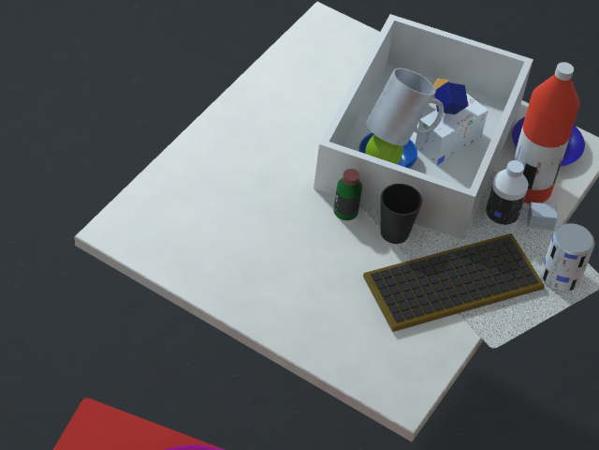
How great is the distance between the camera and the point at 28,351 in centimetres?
339.3

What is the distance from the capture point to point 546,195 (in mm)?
2618

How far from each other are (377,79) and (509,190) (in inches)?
17.31

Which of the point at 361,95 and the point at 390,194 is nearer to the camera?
the point at 390,194

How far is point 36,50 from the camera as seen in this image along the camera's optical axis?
4090 mm

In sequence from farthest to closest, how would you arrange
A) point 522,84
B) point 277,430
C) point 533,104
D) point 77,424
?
point 277,430 > point 522,84 > point 533,104 > point 77,424

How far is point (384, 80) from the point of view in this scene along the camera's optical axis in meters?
2.813

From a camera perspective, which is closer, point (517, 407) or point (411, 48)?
point (411, 48)

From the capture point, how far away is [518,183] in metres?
2.500

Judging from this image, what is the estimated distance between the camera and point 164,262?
8.090 ft

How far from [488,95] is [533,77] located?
1.427 m

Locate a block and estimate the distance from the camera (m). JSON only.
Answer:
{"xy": [542, 216], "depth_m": 2.560}

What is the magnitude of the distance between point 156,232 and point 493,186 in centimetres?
62.2

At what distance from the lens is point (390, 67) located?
2838mm

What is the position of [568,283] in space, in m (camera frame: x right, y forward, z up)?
(0.482, 2.470, -0.105)

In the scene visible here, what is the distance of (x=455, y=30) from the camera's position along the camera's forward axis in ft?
14.084

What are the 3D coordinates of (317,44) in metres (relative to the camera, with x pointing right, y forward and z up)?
(0.038, 2.874, 0.376)

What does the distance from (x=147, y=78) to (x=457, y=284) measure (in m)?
1.827
